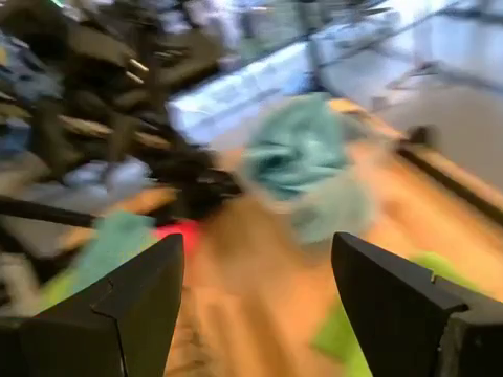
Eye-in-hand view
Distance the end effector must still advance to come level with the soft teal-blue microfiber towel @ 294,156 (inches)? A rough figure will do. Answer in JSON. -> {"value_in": 15}
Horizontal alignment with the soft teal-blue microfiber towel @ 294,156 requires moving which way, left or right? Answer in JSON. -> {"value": "right"}
